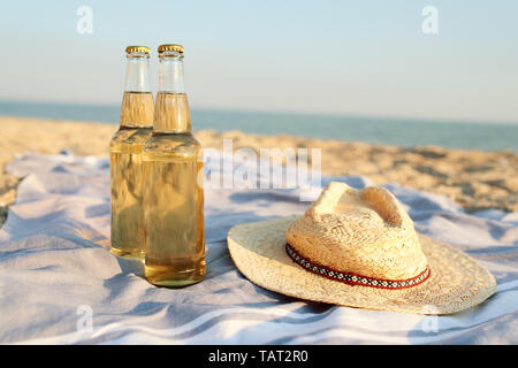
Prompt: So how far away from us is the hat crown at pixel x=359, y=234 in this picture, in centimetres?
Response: Looks like 69.5 centimetres.

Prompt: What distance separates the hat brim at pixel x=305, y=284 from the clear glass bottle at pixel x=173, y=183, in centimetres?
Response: It's about 18.8 centimetres.

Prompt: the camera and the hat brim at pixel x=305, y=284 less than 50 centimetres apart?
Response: No

